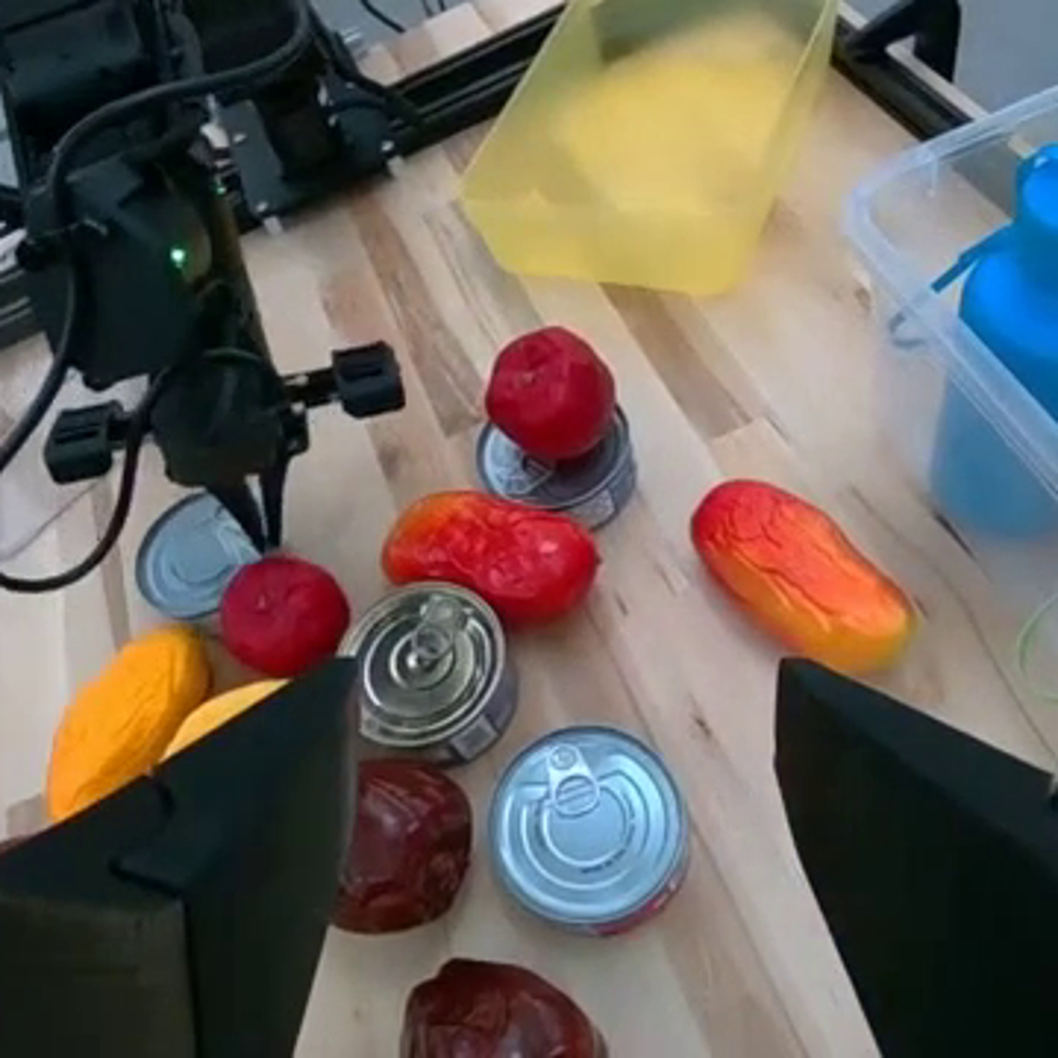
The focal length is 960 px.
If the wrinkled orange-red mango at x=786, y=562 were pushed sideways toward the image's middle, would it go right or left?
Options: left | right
left
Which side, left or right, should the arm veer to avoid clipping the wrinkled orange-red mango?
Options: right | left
left
